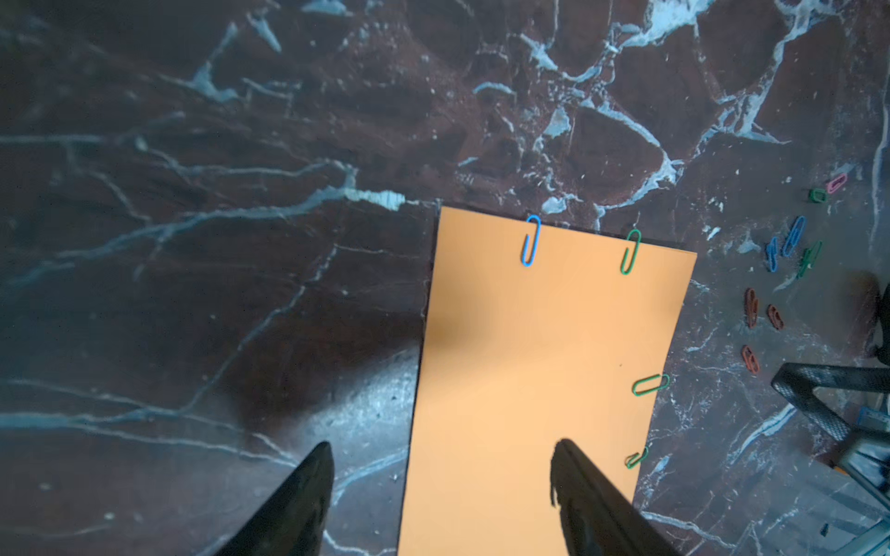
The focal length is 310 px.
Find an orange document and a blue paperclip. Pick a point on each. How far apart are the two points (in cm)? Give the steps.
Orange document: pixel (542, 342), depth ~ 14.8 cm
Blue paperclip: pixel (792, 240), depth ~ 21.3 cm
Difference across the image ~ 20.0 cm
Depth difference = 21.3 - 14.8 = 6.5 cm
Total distance = sqrt(difference across the image**2 + depth difference**2) = sqrt(20.0**2 + 6.5**2) = 21.0 cm
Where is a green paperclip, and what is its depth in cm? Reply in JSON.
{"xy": [626, 273], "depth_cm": 15.9}
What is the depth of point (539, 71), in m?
0.13
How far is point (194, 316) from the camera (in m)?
0.10
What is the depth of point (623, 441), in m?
0.18
